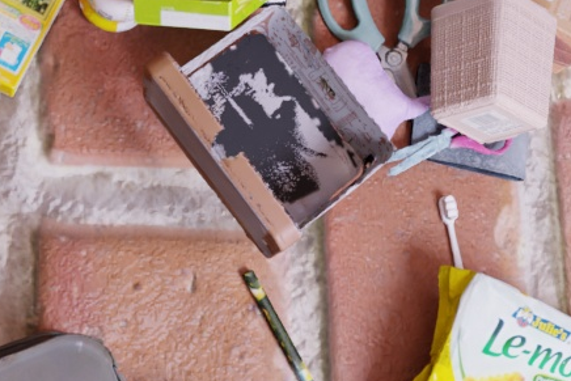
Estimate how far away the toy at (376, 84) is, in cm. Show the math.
Endpoints: (341, 41), (407, 120)
True span ~ 9.5 cm
Span in the image = sqrt((407 - 341)**2 + (120 - 41)**2) = 103 px
Focal length ~ 1200 px
Depth = focal length * true span / span in the image = 1200 * 9.5 / 103 = 110.7 cm
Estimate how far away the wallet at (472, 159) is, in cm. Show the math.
Endpoints: (415, 88), (526, 166)
True span ~ 13.0 cm
Span in the image = sqrt((526 - 415)**2 + (166 - 88)**2) = 136 px
Depth = focal length * true span / span in the image = 1200 * 13.0 / 136 = 114.7 cm
